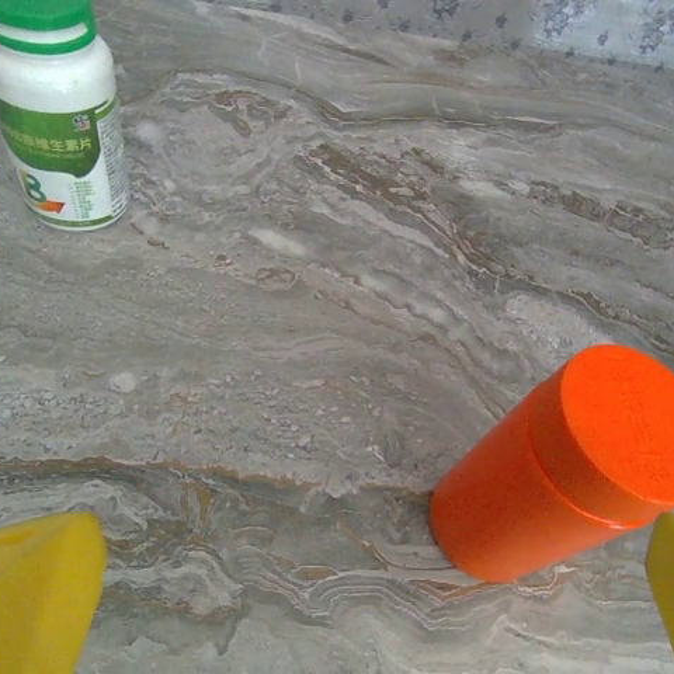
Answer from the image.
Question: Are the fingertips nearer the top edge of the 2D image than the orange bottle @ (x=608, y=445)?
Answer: no

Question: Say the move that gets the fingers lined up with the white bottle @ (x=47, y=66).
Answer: 5.0 in to the left, 3.0 in up

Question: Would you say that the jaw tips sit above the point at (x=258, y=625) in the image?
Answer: yes

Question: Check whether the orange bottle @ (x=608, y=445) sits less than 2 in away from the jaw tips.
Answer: no

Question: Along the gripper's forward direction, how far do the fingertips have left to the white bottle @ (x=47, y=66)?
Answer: 6.4 in

